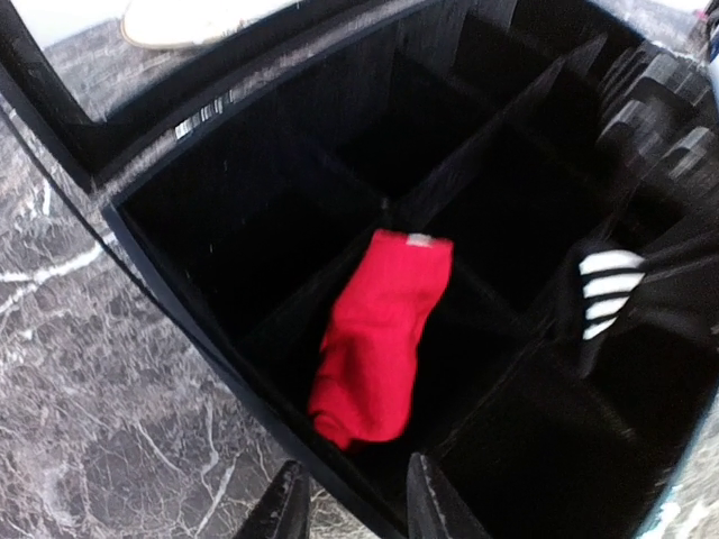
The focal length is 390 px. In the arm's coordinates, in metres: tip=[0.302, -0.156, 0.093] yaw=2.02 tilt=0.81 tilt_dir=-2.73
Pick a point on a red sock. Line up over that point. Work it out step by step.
Red sock: pixel (361, 399)
Where the gripper would land: (356, 469)
Gap right in the picture ~ 0.003 m
Gap up in the picture ~ 0.024 m
Picture right, in the arm's axes = (cos(yaw), sin(yaw)) = (cos(2.02), sin(2.02)) = (-0.434, 0.901)
Picture up, in the arm's axes = (-sin(yaw), cos(yaw)) = (-0.901, -0.434)
Move = gap right * picture right + gap up * picture up = 0.003 * (-0.434, 0.901) + 0.024 * (-0.901, -0.434) = (-0.023, -0.008) m
Target = tip + move = (0.302, -0.156) + (-0.023, -0.008) = (0.279, -0.164) m
Distance to move = sqrt((-0.023)**2 + (-0.008)**2) = 0.024 m
Lined up before moving (within 0.02 m)? 0.024 >= 0.02, so no
